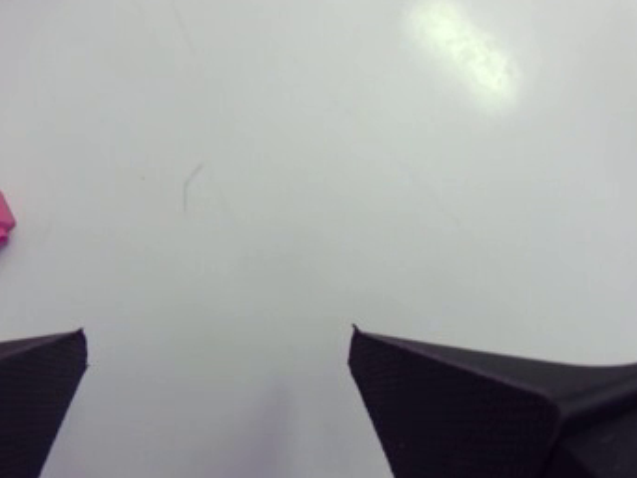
[request] how far away is the surface at x=15, y=469 from the camera in this shot
Reply in plain English.
[reply] Along the camera's viewing axis, the surface at x=15, y=469 is 5.6 cm out.
[request] What's the camera's distance to the surface at x=186, y=471? Reply in plain English.
[reply] The range from the camera to the surface at x=186, y=471 is 14.4 cm.
[request] What is the true 3D distance from the surface at x=36, y=62 to the surface at x=517, y=220? Reply in plain English.
[reply] The distance from the surface at x=36, y=62 to the surface at x=517, y=220 is 22.1 cm.
[request] Say the depth of the surface at x=517, y=220. Reply in plain English.
[reply] Measured from the camera, the surface at x=517, y=220 is 15.9 cm away.
[request] Please verify whether the lens is less than 30 cm from the surface at x=259, y=30. (Y/N)
[reply] Y
[request] Identify whichever of the surface at x=69, y=157 and the surface at x=418, y=382 lies farther from the camera. Reply in plain English.
[reply] Measured from the camera, the farther of the surface at x=69, y=157 and the surface at x=418, y=382 is the surface at x=69, y=157.
[request] Let me know whether the surface at x=36, y=62 is farther from the camera than 30 cm. (Y/N)
[reply] N
